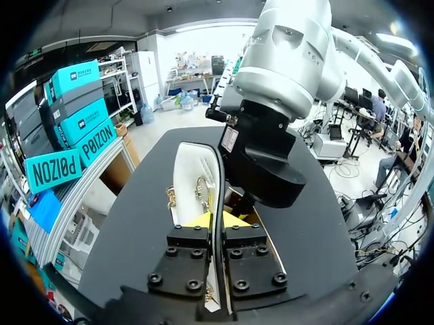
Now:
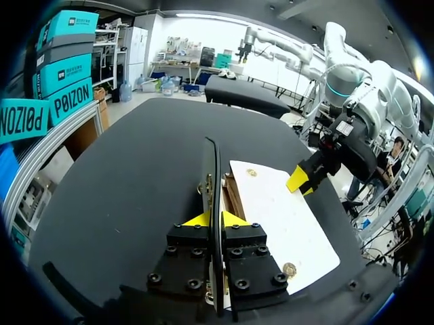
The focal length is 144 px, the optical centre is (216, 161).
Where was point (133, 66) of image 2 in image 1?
[149, 87]
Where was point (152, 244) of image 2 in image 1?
hidden
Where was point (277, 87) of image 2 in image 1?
hidden
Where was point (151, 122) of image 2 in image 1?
[170, 158]
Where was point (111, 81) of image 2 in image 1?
[131, 106]
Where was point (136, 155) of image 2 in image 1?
[162, 192]
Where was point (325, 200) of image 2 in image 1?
[325, 211]
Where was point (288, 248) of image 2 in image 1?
hidden
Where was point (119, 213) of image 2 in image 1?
[153, 236]
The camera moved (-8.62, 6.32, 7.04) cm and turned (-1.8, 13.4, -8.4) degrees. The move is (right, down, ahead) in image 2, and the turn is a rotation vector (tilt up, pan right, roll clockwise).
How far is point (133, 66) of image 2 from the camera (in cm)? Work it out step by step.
In image 1: (149, 87)
Lens distortion: too large to triangulate
Estimated depth ≈ 287.9 cm
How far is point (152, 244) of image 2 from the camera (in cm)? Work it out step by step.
In image 1: hidden, so can't triangulate
Estimated depth ≈ 15.9 cm
